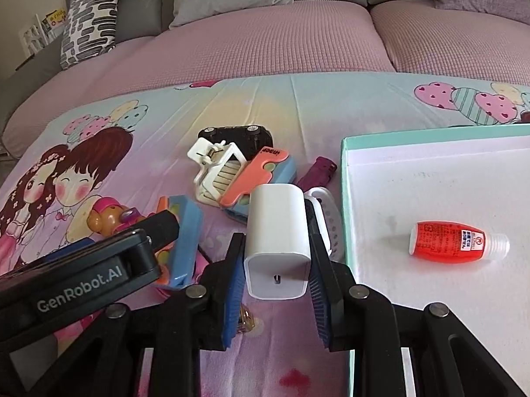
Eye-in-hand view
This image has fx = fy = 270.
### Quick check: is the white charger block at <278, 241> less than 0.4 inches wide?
No

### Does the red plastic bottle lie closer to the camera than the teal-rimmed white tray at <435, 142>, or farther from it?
Closer

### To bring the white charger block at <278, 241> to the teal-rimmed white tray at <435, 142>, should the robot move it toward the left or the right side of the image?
Right

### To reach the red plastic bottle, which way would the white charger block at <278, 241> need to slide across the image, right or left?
Right

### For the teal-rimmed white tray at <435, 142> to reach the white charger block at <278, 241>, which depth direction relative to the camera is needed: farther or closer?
Closer

